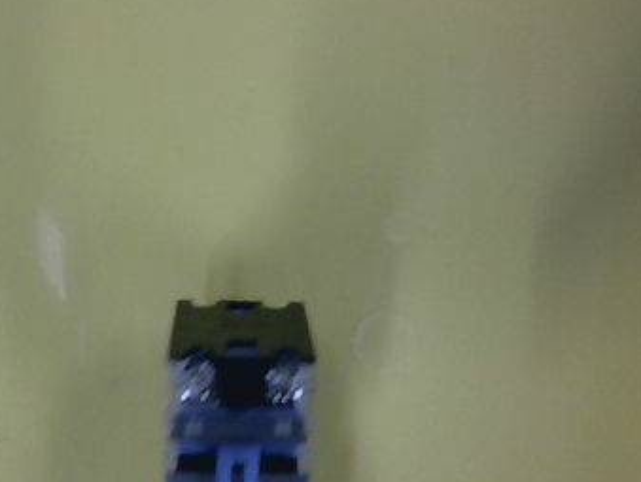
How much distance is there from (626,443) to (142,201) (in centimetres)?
14.2

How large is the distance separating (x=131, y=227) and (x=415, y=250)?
0.069 m

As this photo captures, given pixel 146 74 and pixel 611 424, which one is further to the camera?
pixel 611 424

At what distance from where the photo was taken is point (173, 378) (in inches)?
6.67

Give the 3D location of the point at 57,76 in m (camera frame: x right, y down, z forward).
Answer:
(-0.059, -0.037, 0.194)

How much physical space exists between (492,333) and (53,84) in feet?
0.405

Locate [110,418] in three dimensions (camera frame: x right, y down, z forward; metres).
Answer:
(-0.052, 0.044, 0.216)

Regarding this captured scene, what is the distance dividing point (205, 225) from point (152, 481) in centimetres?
6.8

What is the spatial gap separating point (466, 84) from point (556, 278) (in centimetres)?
5.5

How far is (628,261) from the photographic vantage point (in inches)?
9.00

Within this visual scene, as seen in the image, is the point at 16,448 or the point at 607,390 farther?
the point at 607,390

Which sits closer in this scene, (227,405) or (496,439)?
(227,405)

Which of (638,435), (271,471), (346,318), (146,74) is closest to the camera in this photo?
(271,471)

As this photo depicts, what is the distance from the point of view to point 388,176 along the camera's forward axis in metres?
0.214

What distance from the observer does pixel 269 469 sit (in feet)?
0.544

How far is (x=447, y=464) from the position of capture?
0.235 meters

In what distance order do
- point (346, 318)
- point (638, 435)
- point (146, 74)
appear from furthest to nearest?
point (638, 435) > point (346, 318) > point (146, 74)

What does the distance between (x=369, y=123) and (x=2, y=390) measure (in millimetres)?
110

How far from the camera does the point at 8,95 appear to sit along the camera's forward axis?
193mm

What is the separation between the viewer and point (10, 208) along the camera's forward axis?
0.199m

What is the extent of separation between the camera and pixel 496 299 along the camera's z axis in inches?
8.87

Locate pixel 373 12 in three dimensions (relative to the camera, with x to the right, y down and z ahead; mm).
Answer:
(12, -53, 204)

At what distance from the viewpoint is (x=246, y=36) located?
200 millimetres
